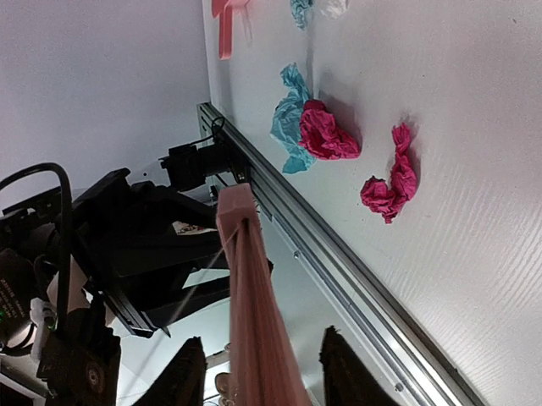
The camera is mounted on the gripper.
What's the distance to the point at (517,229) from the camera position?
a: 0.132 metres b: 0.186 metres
a
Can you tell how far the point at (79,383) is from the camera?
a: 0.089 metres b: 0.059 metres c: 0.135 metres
a
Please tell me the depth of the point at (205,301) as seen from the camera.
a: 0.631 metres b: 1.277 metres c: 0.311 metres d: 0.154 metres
d
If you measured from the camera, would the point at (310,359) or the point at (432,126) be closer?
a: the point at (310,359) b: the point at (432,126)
b
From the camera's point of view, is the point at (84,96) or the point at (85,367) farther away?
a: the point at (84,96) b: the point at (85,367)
a
